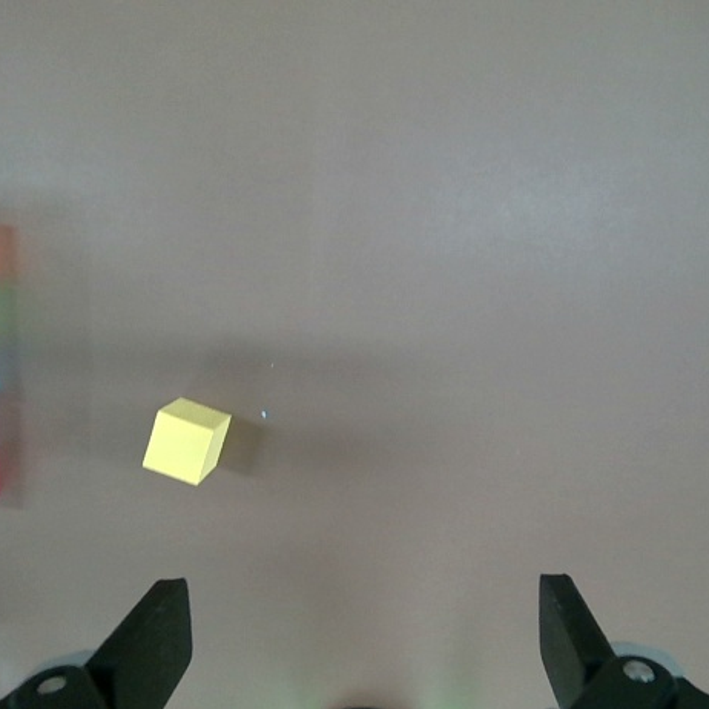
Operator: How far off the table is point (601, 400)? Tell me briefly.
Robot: Point (601, 400) is 0.000 m above the table.
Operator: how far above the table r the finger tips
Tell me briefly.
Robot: The tool tip's height over the table is 0.477 m.
